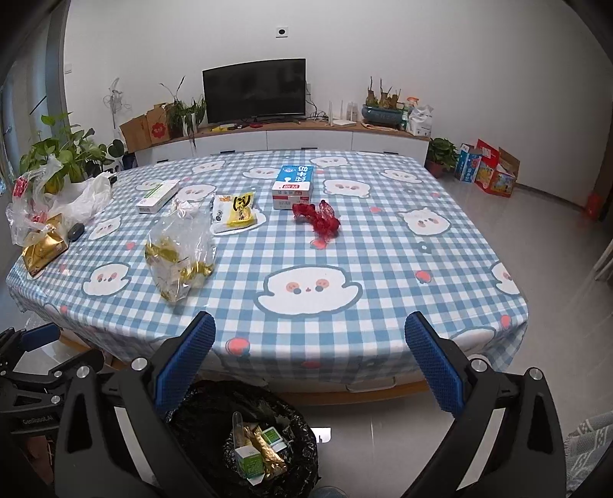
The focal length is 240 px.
Operator: Which one is more distant from the lens: the surface at (280, 212) or the surface at (160, 253)? Use a full sentence.
Robot: Seen from the camera, of the surface at (280, 212) and the surface at (160, 253) the further one is the surface at (280, 212).
Operator: Which one is more distant from the lens: the surface at (116, 266) or the surface at (437, 68)? Use a full sentence.
Robot: Seen from the camera, of the surface at (116, 266) and the surface at (437, 68) the further one is the surface at (437, 68).
Operator: The surface at (173, 121) — depth? Use a full sentence.
Robot: The camera is separated from the surface at (173, 121) by 1.31 m.
Operator: Can you measure the surface at (465, 104) to the surface at (144, 105)? Use a full sentence.
Robot: The surface at (465, 104) and the surface at (144, 105) are 2.71 m apart.
